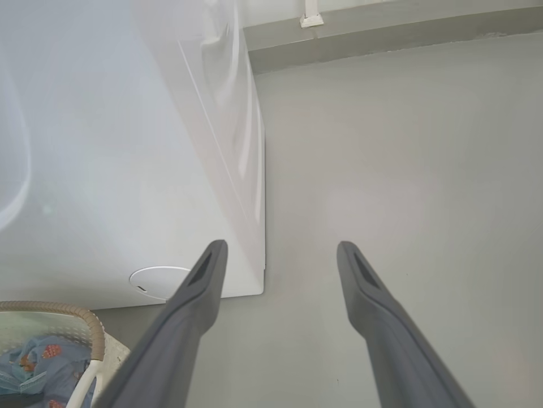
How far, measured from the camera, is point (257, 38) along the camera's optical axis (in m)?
0.785

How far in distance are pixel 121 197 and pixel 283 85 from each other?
639mm

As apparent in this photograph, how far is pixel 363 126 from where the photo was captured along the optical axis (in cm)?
59.3

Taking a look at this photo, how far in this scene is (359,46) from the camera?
2.472 feet

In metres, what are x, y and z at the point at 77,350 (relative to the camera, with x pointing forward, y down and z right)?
(0.299, 0.163, -0.216)

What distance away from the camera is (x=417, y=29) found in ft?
2.380

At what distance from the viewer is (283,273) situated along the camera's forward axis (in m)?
0.394

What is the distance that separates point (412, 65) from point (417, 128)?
0.271 m

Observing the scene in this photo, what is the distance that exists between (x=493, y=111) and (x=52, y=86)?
2.346ft

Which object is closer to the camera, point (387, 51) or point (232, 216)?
point (232, 216)

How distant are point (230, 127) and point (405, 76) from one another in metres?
0.602

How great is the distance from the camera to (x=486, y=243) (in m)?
0.366

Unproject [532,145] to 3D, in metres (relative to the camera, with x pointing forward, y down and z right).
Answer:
(0.467, -0.103, 0.462)

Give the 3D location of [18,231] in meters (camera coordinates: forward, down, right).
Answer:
(0.247, 0.025, -0.234)

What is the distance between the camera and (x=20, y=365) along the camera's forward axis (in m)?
0.295

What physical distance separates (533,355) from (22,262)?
549 millimetres

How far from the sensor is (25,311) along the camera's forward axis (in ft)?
0.920

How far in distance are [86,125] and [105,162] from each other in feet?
0.098

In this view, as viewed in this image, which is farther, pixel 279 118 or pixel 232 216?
pixel 279 118

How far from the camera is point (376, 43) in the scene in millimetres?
747

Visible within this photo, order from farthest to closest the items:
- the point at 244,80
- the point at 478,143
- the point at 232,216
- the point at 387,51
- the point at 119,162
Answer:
the point at 387,51
the point at 478,143
the point at 244,80
the point at 232,216
the point at 119,162

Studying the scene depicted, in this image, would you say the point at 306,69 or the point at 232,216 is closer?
the point at 232,216

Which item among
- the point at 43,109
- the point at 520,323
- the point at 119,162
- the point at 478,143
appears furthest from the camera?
the point at 478,143
